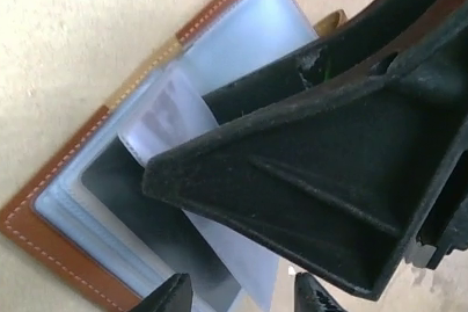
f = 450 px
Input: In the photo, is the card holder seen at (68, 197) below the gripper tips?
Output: No.
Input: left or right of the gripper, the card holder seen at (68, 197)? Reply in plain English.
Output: It's left for the card holder seen at (68, 197).
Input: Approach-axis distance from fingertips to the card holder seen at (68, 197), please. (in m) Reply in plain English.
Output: Looks like 0.028 m.
